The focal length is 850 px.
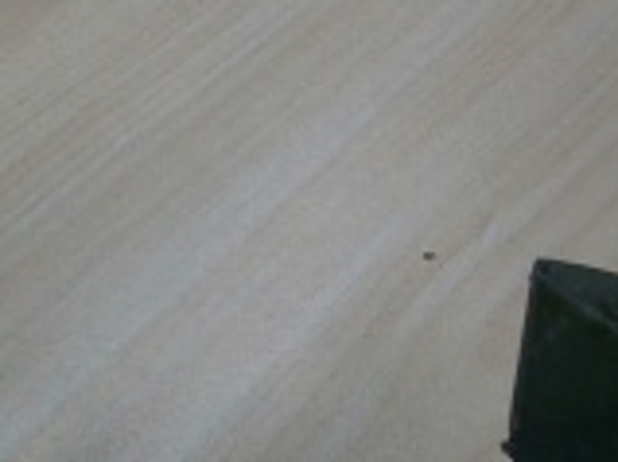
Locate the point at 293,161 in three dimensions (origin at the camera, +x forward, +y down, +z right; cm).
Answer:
(15.9, -1.3, -0.3)

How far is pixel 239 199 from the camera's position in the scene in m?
0.154

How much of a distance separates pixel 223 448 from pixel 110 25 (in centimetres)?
9.1

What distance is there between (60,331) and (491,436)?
0.070 metres

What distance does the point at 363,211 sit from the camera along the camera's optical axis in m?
0.156

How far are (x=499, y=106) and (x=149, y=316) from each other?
0.079 m

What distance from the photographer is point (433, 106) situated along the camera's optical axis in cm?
16.9

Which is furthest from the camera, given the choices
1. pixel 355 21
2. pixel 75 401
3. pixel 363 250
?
pixel 355 21

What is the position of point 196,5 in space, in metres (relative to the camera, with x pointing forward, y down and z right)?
(0.177, -0.047, -0.024)

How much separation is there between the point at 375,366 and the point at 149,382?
3.6cm

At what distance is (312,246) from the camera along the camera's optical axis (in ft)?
0.494

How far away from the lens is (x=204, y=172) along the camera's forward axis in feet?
0.511

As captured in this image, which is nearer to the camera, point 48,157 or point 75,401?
point 75,401

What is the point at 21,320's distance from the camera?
0.448ft

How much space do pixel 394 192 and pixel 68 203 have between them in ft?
0.194

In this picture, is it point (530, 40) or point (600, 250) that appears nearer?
point (600, 250)

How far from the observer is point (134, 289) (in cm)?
14.2

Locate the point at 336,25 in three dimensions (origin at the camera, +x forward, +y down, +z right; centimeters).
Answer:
(17.8, -4.2, 0.5)

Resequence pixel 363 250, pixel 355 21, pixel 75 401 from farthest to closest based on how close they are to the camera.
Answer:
pixel 355 21 → pixel 363 250 → pixel 75 401

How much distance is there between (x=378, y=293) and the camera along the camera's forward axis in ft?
0.484

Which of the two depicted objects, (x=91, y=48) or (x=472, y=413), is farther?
(x=91, y=48)

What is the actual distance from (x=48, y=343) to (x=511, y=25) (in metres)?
0.112

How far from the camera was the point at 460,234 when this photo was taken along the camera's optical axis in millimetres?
155
